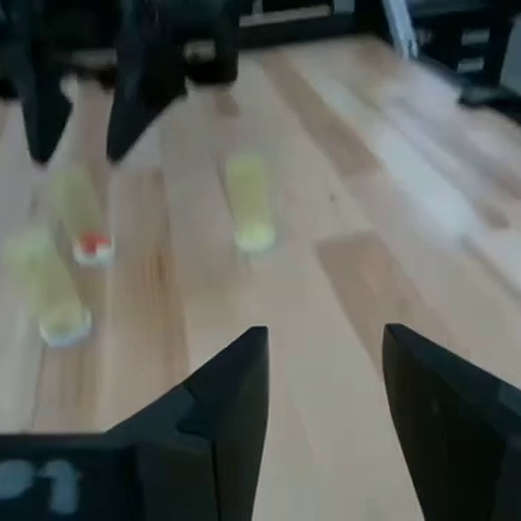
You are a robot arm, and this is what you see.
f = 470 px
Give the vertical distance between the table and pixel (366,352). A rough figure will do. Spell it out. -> zero centimetres
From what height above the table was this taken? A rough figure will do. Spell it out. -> nineteen centimetres
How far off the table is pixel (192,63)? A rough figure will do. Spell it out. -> nine centimetres
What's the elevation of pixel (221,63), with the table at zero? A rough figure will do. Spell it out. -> nine centimetres
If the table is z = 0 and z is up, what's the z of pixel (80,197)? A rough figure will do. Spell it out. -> four centimetres
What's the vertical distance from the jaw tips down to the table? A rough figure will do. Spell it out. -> ten centimetres
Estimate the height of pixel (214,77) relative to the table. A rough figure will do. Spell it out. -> eight centimetres
